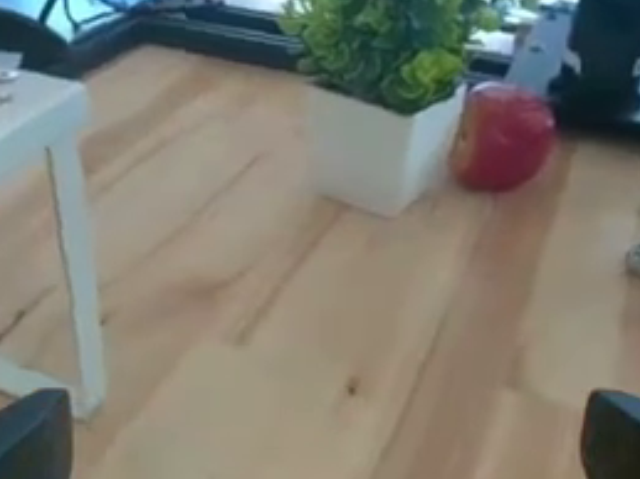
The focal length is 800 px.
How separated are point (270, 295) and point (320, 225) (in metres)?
0.07

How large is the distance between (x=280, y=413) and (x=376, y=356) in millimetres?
57

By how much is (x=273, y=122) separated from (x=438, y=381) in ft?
0.89

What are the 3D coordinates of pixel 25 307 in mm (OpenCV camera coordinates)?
(-139, 32, 369)

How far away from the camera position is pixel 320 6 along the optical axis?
1.324 ft

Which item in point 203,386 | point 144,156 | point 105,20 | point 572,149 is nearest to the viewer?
point 203,386

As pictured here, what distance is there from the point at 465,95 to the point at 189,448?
0.919 ft

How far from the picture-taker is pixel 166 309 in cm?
37.7

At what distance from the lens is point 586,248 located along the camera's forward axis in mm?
451

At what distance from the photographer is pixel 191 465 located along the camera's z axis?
0.30 m

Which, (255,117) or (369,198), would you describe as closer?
(369,198)

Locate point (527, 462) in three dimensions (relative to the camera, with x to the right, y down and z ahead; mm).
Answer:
(81, 88, 313)

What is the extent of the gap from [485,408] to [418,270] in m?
0.10

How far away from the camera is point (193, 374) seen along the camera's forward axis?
34.0 cm

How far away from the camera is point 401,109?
0.41 meters

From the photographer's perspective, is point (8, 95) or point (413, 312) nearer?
point (8, 95)

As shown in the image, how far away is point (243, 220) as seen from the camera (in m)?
0.45

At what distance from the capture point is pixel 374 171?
0.44 metres

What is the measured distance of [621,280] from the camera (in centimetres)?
42.7

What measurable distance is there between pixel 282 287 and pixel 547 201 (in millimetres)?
187

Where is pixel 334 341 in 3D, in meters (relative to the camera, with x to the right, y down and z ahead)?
(0.006, 0.047, 0.365)

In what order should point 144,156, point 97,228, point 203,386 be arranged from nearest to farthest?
point 203,386 → point 97,228 → point 144,156

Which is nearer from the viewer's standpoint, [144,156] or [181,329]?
[181,329]
